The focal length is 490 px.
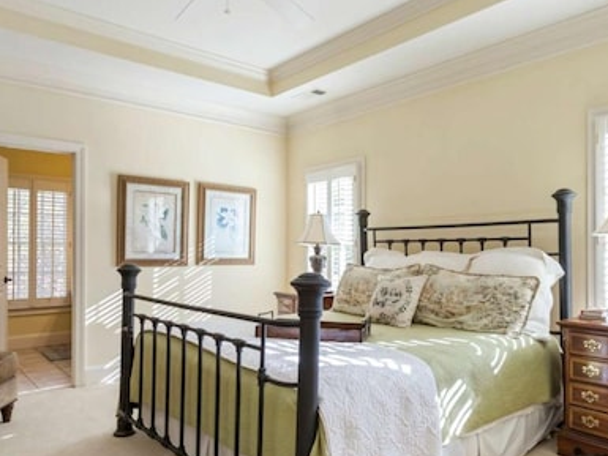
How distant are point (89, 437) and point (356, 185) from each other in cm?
307

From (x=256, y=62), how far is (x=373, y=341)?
2.99 metres

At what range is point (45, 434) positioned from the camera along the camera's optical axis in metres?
3.27

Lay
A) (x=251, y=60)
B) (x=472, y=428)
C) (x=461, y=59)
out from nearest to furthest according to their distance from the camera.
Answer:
(x=472, y=428), (x=461, y=59), (x=251, y=60)

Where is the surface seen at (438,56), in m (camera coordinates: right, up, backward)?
(1.05, 1.33, -3.82)

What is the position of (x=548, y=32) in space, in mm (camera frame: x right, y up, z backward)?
(1672, 1328, -3284)

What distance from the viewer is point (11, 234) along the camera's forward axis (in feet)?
20.1

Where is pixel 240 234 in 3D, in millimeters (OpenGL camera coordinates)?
(-657, -79, -5428)

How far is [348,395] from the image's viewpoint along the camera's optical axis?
1.82m

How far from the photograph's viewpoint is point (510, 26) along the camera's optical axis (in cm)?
327

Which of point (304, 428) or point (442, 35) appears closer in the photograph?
point (304, 428)

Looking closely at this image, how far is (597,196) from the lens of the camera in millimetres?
3019

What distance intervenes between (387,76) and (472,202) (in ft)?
4.48

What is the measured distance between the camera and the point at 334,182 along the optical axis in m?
5.16

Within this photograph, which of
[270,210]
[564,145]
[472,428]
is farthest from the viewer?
[270,210]

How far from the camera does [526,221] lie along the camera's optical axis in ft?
11.0

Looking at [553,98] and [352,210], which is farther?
[352,210]

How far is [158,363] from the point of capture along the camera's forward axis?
286 centimetres

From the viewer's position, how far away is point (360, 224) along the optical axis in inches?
180

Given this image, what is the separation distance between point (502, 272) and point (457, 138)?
1.35 metres

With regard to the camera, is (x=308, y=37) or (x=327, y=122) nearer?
(x=308, y=37)

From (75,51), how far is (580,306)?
408cm

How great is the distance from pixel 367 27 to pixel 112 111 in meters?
2.42
